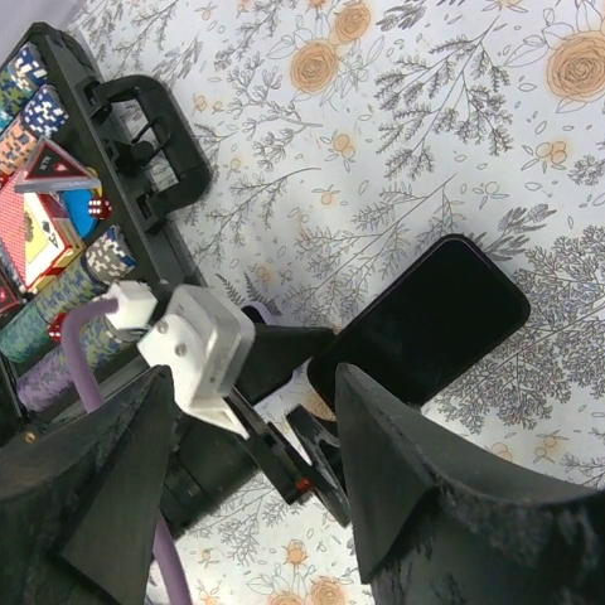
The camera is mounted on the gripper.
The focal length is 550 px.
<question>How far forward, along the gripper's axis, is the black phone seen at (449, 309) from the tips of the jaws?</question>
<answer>Approximately 0.148 m.</answer>
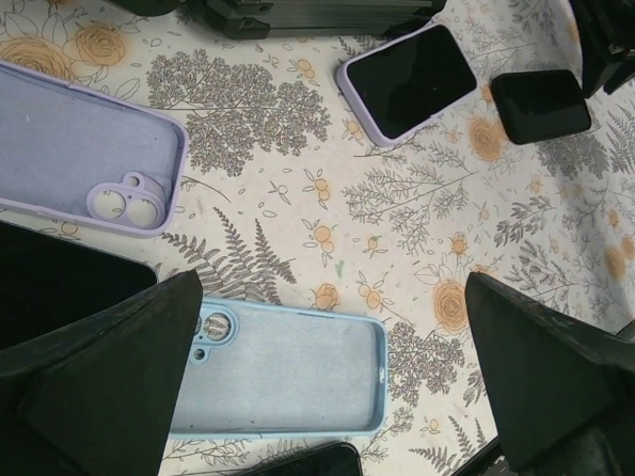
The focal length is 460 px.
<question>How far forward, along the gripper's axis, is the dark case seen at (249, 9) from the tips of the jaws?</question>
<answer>Approximately 0.203 m.</answer>
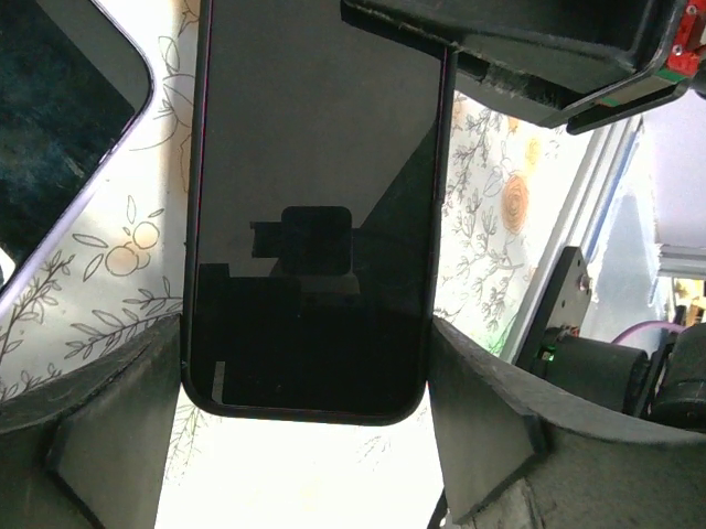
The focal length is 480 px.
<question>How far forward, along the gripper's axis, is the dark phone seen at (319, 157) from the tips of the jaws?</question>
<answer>Approximately 0.030 m.</answer>
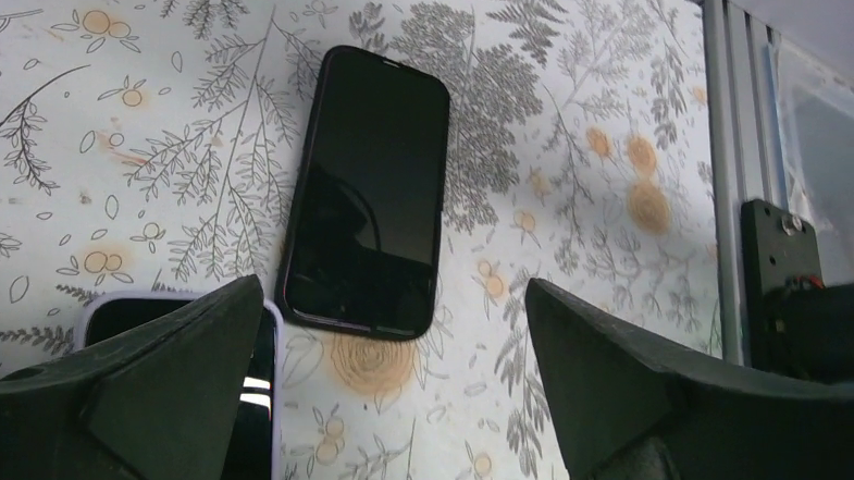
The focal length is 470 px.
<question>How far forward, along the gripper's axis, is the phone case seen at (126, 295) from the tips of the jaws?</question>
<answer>Approximately 0.015 m.</answer>
